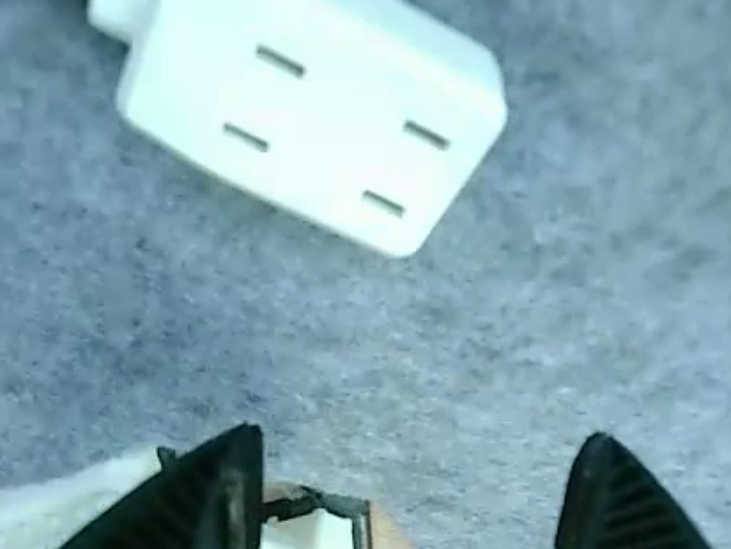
depth reading for the socket block @ 312,105 - 10.5 cm
larger camera distance point 478,415 or point 484,133 - point 478,415
point 429,151 distance to camera - 10.9 cm
